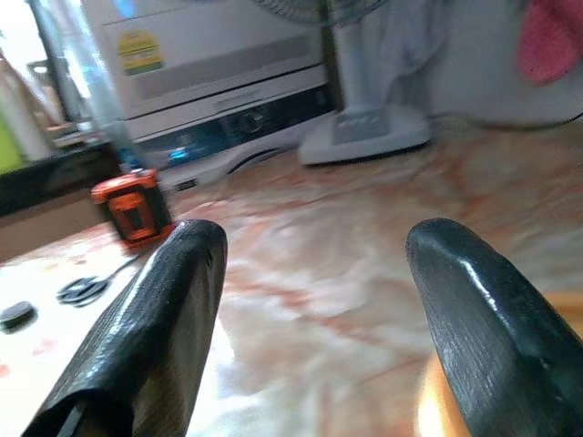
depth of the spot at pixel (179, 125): 82.1 cm
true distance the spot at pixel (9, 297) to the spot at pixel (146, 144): 45.9 cm
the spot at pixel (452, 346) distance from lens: 7.9 cm
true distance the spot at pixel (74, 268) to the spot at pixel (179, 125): 44.0 cm
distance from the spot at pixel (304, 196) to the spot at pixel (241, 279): 19.8 cm
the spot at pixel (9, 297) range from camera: 43.6 cm
